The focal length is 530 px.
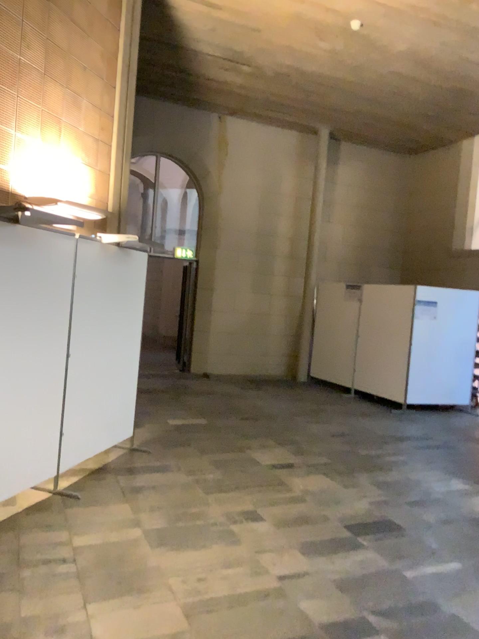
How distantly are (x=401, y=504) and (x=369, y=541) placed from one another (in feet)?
2.82

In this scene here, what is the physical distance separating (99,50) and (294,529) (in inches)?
162

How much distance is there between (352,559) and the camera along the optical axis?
11.0 feet

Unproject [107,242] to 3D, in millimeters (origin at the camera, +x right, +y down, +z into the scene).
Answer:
(-1068, -572, 4293)

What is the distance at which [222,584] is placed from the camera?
294 cm

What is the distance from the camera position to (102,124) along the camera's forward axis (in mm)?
4559

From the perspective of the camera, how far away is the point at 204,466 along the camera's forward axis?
4863 millimetres

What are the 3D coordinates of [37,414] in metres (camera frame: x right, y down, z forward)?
(-1.39, 0.70, 3.64)

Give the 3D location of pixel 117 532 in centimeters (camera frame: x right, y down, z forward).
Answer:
(-80, 144, 347)

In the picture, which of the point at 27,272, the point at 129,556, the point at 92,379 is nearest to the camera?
the point at 129,556

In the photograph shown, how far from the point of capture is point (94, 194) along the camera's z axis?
4.50 meters

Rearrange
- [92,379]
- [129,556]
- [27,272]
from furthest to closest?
[92,379]
[27,272]
[129,556]

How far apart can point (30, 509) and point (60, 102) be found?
2.95 m

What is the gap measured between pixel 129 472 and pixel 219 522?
1.17 m

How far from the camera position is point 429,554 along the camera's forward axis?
3.53 metres

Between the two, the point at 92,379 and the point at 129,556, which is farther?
the point at 92,379

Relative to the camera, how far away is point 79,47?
13.6 feet

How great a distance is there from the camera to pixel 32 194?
12.3 ft

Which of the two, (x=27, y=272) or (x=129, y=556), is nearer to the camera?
(x=129, y=556)

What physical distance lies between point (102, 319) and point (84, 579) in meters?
2.08

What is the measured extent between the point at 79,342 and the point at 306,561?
7.43ft

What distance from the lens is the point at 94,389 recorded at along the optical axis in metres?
4.37
